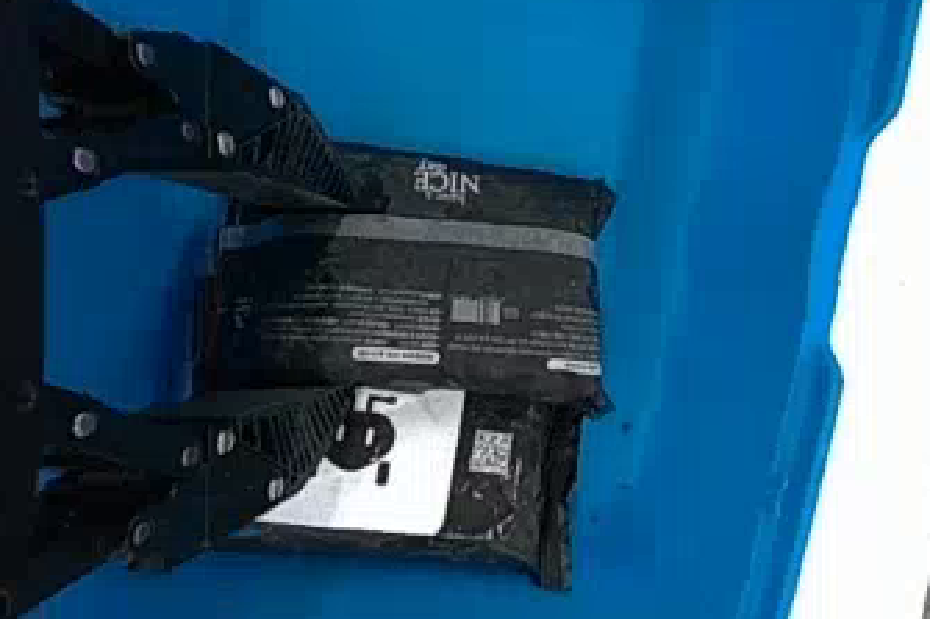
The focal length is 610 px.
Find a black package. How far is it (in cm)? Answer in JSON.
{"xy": [434, 295], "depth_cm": 18.1}
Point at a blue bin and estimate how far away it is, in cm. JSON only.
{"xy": [687, 76], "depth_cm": 24.7}
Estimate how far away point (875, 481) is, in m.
0.324
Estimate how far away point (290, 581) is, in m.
0.193
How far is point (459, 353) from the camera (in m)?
0.178
